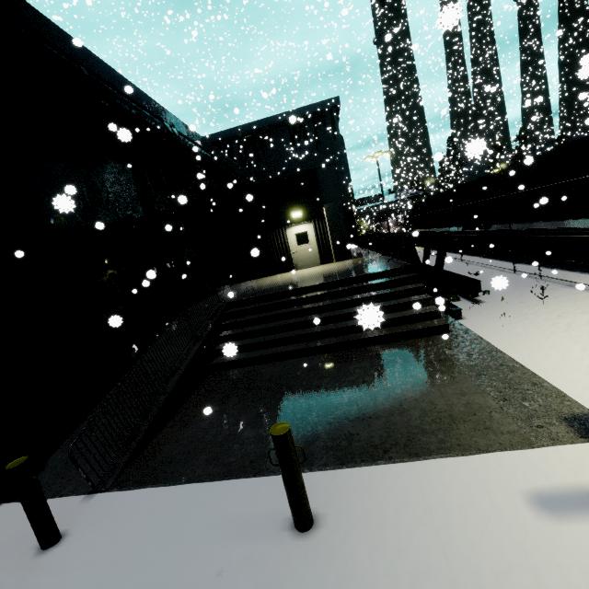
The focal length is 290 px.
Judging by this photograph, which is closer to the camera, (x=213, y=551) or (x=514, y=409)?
(x=213, y=551)

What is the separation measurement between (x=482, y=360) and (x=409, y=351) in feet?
4.86

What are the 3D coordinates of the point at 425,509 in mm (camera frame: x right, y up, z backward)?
(1359, -2226, -3051)

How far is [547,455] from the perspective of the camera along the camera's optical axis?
335 centimetres

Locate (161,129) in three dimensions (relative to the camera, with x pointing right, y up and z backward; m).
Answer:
(-5.53, 6.87, -12.24)

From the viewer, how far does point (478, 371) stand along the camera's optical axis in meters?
5.45

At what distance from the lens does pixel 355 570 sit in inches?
104

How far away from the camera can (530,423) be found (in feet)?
13.0

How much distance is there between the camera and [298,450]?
4.43m

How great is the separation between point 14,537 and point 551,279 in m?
14.3

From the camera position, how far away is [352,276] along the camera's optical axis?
1000 cm

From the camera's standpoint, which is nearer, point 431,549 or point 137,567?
point 431,549

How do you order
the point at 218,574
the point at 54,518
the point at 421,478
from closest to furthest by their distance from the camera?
the point at 218,574, the point at 421,478, the point at 54,518

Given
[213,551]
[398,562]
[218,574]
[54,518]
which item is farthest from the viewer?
[54,518]

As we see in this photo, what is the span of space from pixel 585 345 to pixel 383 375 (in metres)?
3.84

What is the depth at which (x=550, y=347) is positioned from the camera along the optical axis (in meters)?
5.86

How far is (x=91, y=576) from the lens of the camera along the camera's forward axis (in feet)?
10.3

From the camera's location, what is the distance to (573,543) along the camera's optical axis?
2477mm

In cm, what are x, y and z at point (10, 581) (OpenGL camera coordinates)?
(-318, -321, -330)

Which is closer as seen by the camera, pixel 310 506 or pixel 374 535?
pixel 374 535

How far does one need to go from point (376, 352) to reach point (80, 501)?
6106mm

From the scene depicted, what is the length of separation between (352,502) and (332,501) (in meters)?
0.23

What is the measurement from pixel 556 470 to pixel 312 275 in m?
10.2
